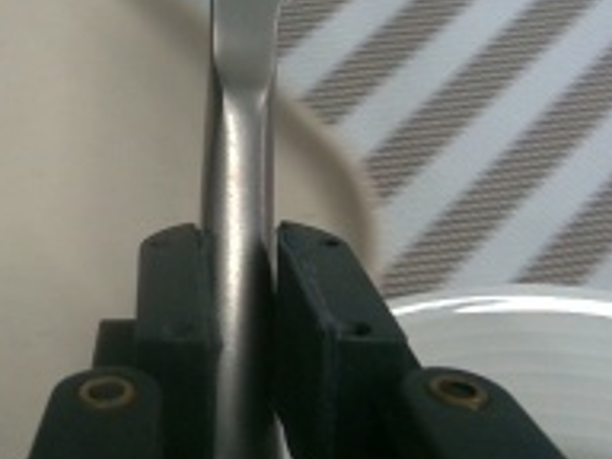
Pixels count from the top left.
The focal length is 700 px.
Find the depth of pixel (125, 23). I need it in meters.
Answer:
Depth: 0.172 m.
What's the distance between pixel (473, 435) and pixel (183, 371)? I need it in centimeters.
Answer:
roughly 2.9 cm
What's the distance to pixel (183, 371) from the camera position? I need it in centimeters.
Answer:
It's about 7.3 cm away.
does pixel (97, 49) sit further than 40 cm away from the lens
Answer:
nope
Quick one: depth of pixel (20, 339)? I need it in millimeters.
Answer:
Depth: 146 mm.
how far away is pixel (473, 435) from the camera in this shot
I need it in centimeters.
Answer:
6.6 cm from the camera.
